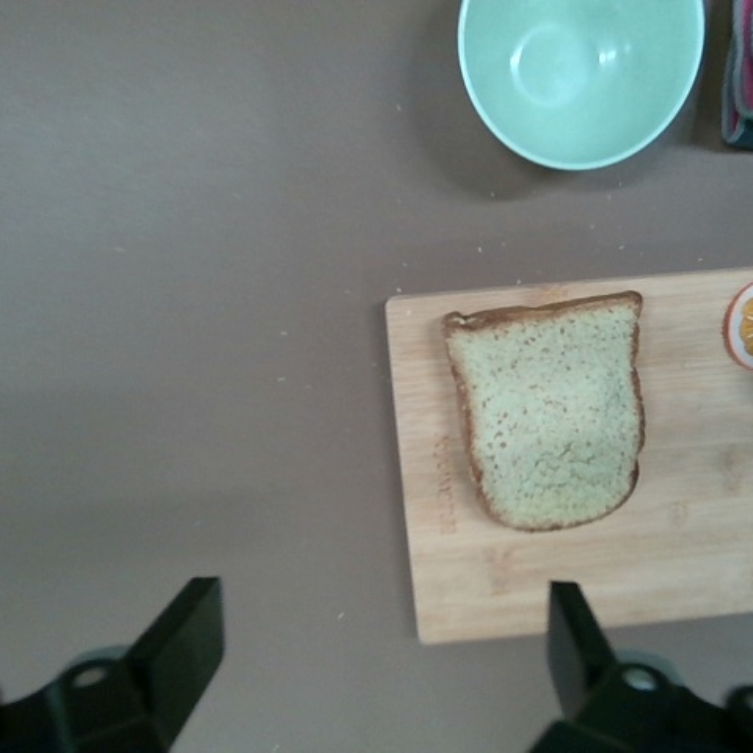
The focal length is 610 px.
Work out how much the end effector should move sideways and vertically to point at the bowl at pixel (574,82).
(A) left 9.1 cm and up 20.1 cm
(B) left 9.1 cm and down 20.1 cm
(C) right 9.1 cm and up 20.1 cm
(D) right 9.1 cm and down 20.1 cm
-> C
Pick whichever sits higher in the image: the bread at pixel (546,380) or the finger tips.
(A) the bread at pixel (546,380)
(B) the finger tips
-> A
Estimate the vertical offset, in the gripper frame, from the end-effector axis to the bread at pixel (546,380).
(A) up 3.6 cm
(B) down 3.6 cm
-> A
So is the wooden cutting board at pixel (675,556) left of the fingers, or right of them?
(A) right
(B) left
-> A
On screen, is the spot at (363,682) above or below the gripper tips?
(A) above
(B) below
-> B
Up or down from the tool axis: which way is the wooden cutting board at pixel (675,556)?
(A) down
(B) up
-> A
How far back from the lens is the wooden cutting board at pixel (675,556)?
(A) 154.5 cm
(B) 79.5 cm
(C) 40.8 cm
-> C
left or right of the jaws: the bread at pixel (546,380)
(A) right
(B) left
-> A
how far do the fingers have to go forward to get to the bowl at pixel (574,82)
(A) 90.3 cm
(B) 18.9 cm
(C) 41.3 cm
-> B
